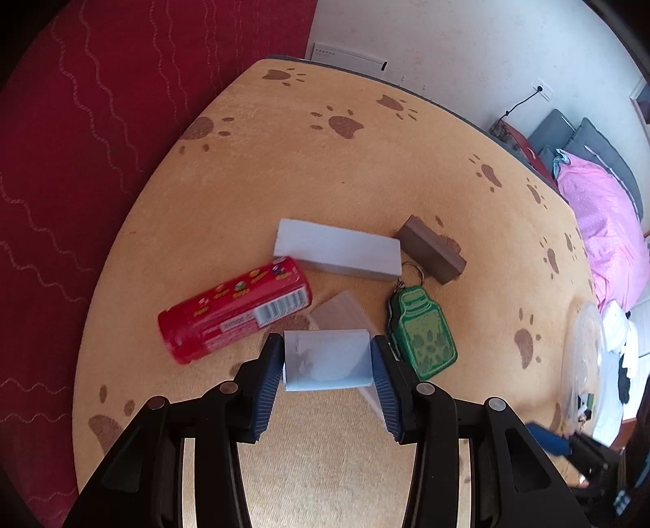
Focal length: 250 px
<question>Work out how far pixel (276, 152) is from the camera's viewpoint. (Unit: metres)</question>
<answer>Estimated at 0.207m.</answer>
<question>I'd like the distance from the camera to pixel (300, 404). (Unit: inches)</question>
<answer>About 5.6in.</answer>
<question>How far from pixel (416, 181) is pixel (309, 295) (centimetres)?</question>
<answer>roughly 17.1cm</answer>
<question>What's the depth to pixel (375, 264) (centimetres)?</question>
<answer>I'd say 17.1cm.</answer>
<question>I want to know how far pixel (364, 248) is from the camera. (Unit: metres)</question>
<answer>I'd say 0.173m.</answer>
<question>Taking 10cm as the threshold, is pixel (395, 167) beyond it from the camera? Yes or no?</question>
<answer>yes</answer>
